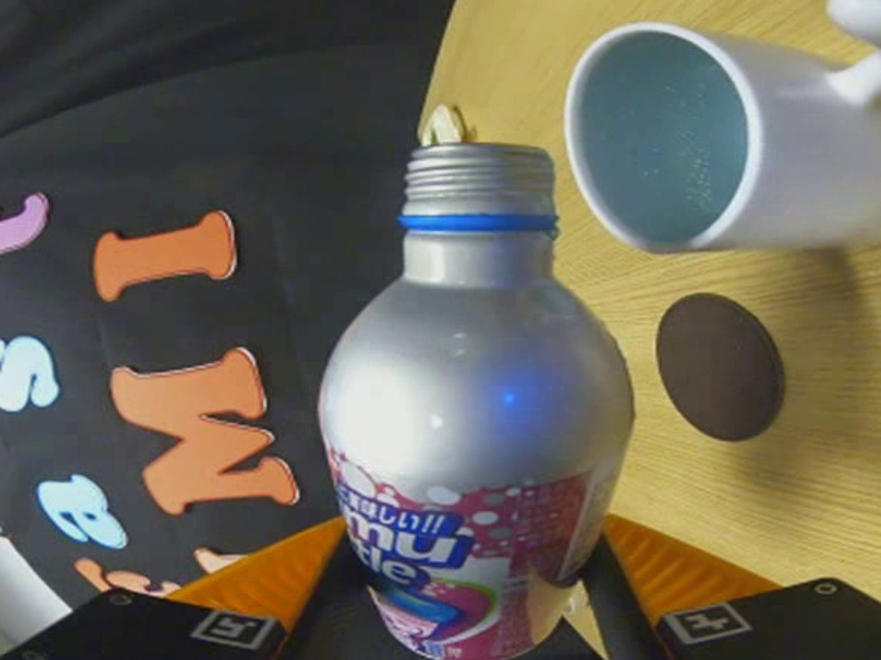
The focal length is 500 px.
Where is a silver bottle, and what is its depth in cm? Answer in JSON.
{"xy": [473, 383], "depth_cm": 8.4}
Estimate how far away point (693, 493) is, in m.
0.233
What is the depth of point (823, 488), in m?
0.148
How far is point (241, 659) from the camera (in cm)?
6.2
